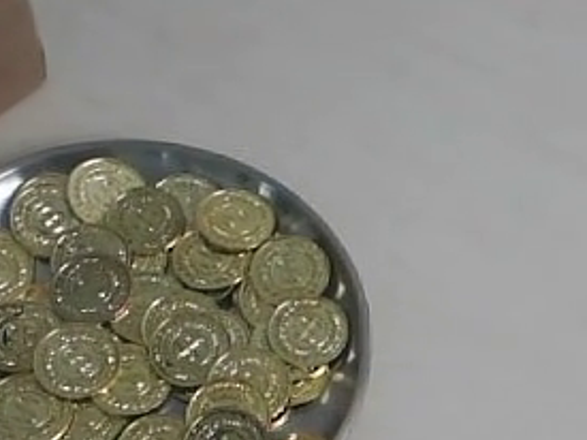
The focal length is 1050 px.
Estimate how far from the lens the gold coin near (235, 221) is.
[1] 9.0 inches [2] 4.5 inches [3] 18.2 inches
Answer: 3
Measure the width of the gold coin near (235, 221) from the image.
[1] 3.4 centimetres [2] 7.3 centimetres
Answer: 1
